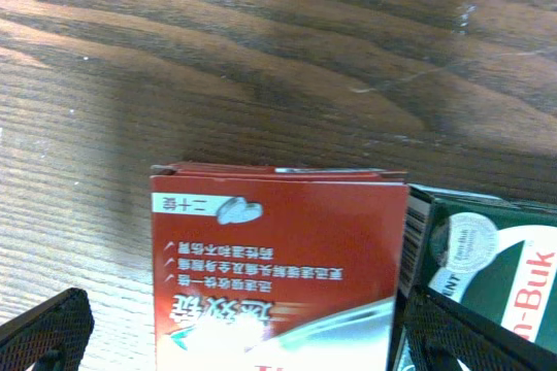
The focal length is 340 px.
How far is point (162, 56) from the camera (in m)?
0.12
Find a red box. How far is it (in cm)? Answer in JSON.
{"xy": [276, 238], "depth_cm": 9.3}
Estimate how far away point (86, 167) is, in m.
0.13
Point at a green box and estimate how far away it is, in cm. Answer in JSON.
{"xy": [486, 241], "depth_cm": 9.9}
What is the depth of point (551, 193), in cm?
11.3
